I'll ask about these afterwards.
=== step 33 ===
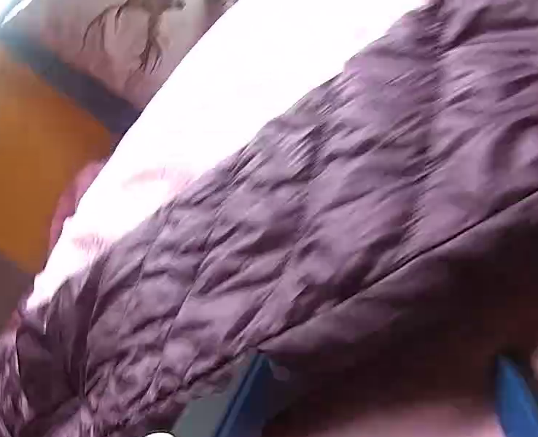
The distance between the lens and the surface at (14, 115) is 89 centimetres.
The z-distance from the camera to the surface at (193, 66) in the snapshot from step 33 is 45 centimetres.
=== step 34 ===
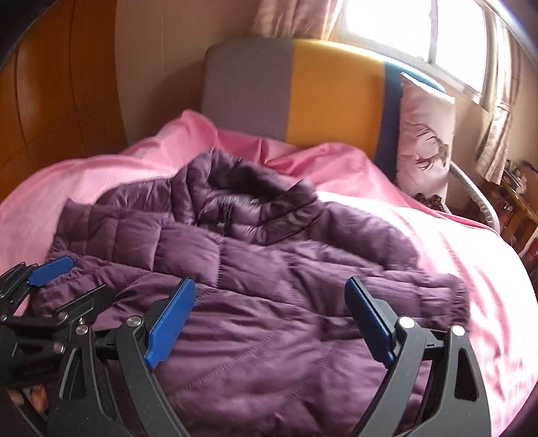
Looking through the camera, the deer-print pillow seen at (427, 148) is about 58 centimetres away.
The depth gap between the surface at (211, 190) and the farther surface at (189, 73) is 59 centimetres.
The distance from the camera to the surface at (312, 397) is 9 centimetres.
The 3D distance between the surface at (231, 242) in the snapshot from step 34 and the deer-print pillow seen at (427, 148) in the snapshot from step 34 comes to 82 centimetres.
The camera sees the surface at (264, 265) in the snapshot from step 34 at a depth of 16 centimetres.
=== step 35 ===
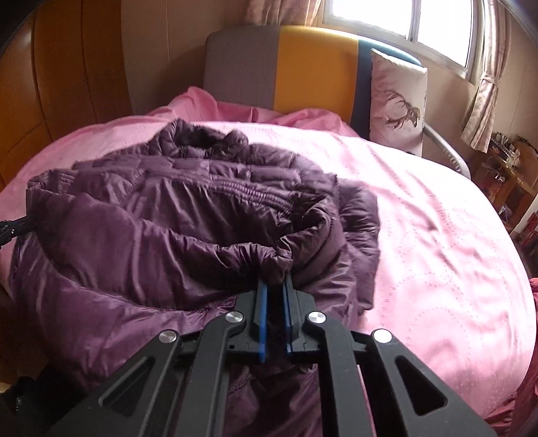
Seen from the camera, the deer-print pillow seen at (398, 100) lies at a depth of 71 centimetres.
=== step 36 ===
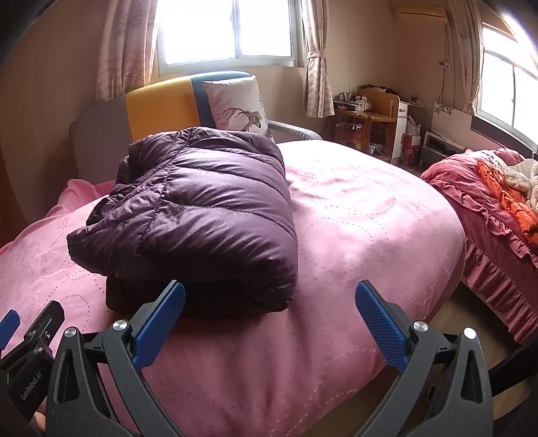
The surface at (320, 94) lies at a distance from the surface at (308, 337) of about 163 centimetres.
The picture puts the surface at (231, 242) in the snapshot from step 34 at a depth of 17 centimetres.
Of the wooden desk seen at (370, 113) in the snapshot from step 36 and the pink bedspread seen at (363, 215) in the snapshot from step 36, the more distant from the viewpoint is the wooden desk.
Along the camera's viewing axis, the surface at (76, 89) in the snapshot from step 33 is 92 centimetres out.
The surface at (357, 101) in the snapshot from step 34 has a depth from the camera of 64 centimetres.
